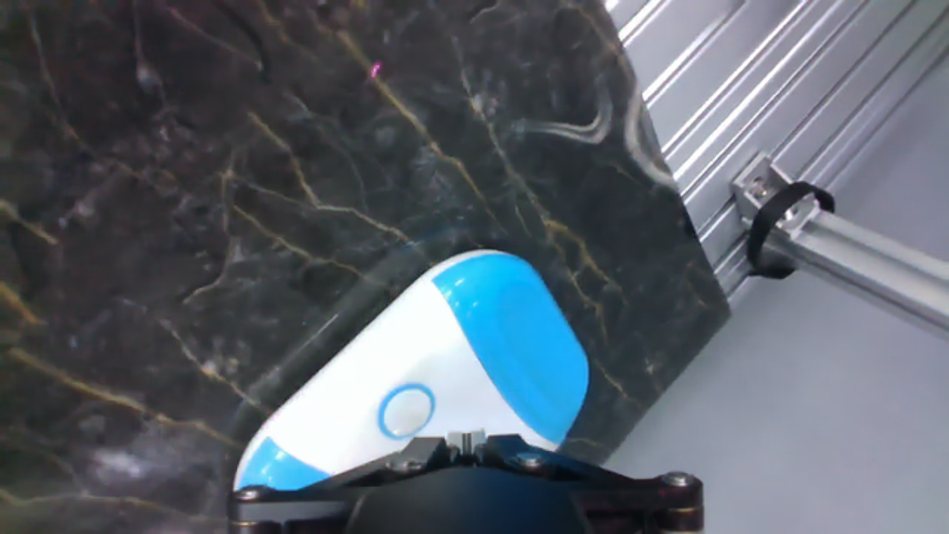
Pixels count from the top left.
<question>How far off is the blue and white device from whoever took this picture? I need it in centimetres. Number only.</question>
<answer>30.4</answer>
